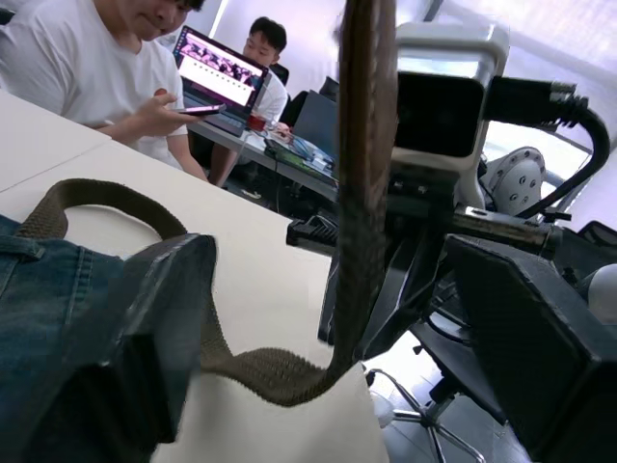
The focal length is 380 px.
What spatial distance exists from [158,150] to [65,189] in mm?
608

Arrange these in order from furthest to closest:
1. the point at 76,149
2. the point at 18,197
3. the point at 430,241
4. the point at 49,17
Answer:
the point at 49,17
the point at 76,149
the point at 18,197
the point at 430,241

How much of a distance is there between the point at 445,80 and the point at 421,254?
0.210 feet

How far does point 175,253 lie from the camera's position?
77 mm

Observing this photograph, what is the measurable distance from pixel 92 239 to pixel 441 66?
0.334 meters

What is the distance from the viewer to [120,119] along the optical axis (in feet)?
2.993

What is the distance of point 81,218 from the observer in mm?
372

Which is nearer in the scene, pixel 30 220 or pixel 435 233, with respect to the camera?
pixel 435 233

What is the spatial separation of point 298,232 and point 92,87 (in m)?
0.885

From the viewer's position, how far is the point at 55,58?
807mm

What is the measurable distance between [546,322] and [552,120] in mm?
106

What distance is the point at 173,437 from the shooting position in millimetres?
71

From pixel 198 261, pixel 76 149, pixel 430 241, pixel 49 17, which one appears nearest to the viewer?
pixel 198 261

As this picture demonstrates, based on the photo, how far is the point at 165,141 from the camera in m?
0.961

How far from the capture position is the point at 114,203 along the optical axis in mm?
413

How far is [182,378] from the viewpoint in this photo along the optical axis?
0.076 m

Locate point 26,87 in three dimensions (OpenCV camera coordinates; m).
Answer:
(-0.599, -0.307, 0.796)

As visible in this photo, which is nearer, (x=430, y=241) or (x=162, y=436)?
(x=162, y=436)

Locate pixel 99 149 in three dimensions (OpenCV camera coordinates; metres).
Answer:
(-0.311, -0.123, 0.561)

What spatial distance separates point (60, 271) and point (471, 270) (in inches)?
11.47

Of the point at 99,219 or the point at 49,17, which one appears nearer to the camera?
the point at 99,219

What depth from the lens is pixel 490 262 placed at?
0.082 metres

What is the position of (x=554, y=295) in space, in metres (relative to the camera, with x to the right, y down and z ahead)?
(0.043, 0.011, 0.066)
